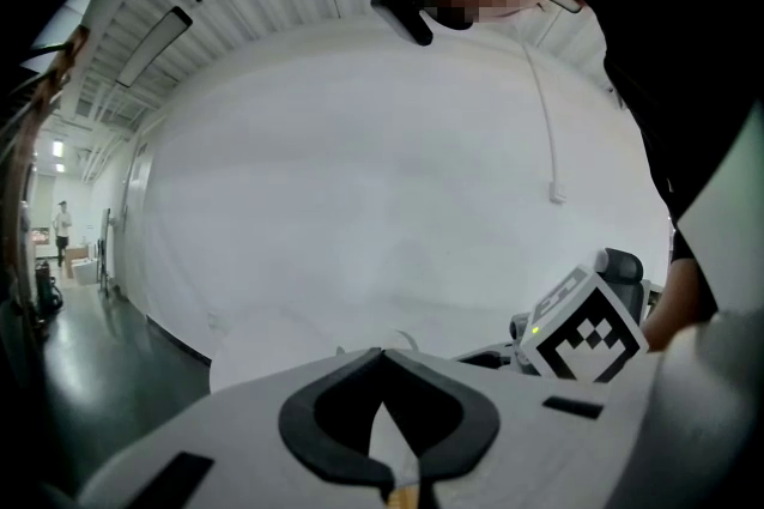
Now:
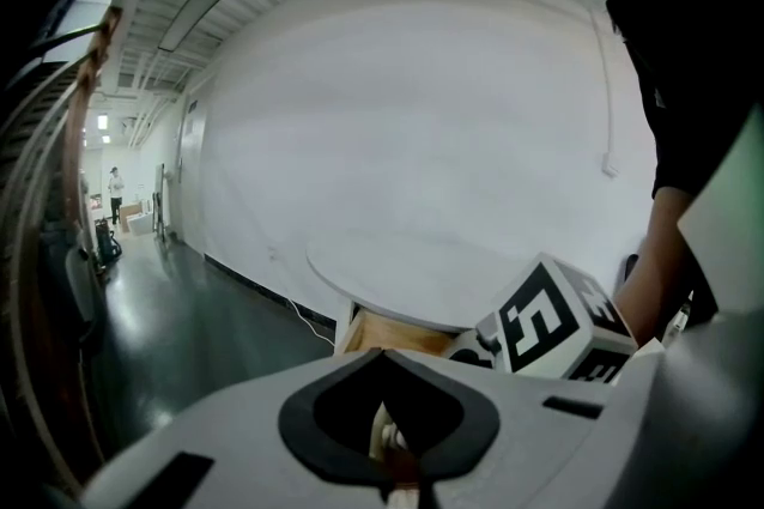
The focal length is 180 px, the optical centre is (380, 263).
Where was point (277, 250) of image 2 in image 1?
[218, 318]
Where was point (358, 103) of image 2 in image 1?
[298, 157]
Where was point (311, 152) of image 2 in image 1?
[250, 210]
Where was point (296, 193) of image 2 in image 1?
[234, 255]
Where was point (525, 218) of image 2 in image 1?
[479, 267]
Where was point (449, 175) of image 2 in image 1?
[395, 231]
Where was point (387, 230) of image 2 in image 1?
[333, 296]
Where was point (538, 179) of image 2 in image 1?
[488, 224]
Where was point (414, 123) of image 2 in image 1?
[355, 178]
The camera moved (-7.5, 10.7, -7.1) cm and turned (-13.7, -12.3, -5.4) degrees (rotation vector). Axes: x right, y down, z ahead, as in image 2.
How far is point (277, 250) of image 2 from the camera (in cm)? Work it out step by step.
Same point in image 1: (218, 318)
Lens distortion: too large to triangulate
Depth by eye ≈ 119.7 cm
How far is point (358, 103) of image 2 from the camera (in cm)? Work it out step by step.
Same point in image 1: (298, 157)
Lens distortion: too large to triangulate
Depth by eye ≈ 76.7 cm
